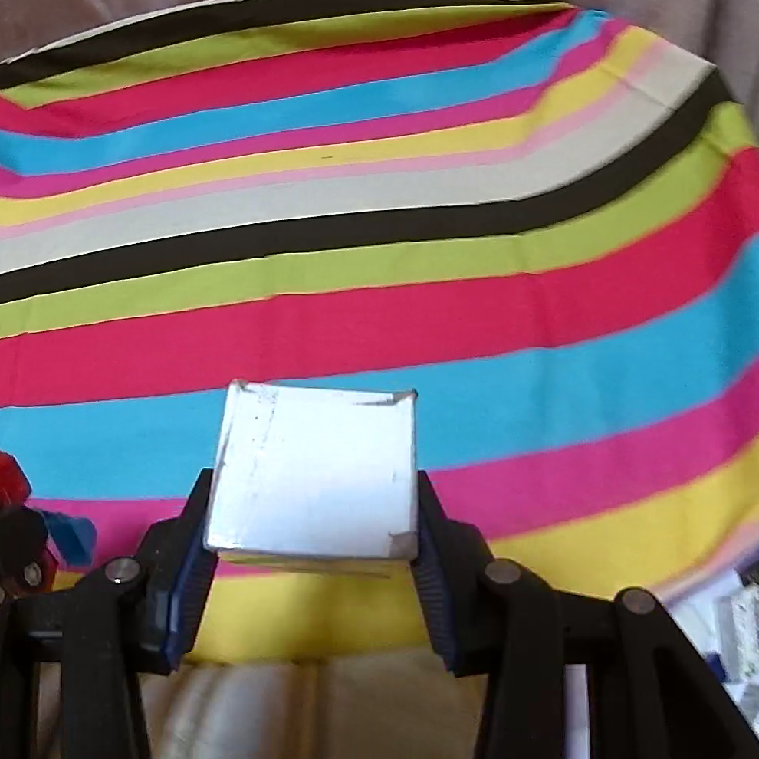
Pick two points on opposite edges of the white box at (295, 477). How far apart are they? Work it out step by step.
True size ≈ 4.4 cm
Opposite edges: (212, 473), (418, 485)
Size in pixels = sqrt((418 - 212)^2 + (485 - 473)^2) = 206 px
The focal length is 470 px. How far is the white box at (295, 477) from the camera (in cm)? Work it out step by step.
Depth = focal length * true size / size in pixels = 470 * 4.4 / 206 = 10.0 cm
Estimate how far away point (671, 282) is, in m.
0.248
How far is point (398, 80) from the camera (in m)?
0.470
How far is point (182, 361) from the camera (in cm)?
28.1
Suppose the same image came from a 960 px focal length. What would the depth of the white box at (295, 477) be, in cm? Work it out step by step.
Depth = focal length * true size / size in pixels = 960 * 4.4 / 206 = 20.5 cm
